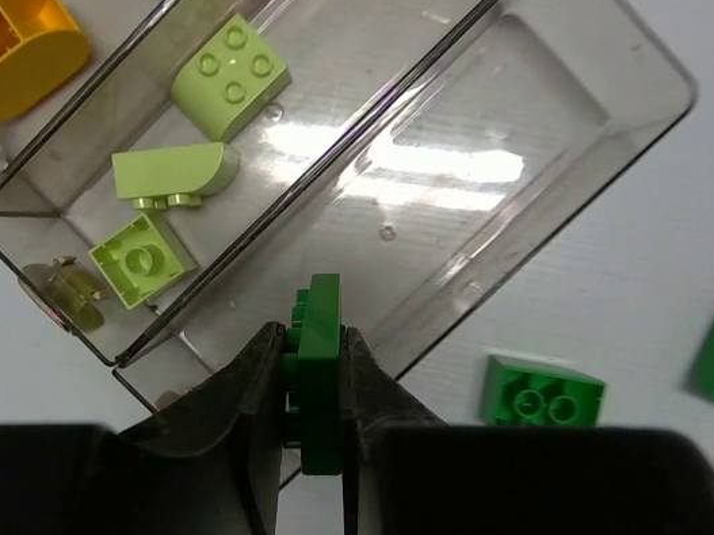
Input: Is the lime green lego located at (x=237, y=73) narrower than 2.8 centimeters or not?
Output: no
Input: If the gripper fingers can only open to 1.1 centimeters, is the lime green brick located at (x=164, y=178) too wide to fit between them?
Output: yes
Input: Direction in the image for moving the lime green lego located at (x=237, y=73) to the lime green brick located at (x=164, y=178)? Answer up or down.
Output: down
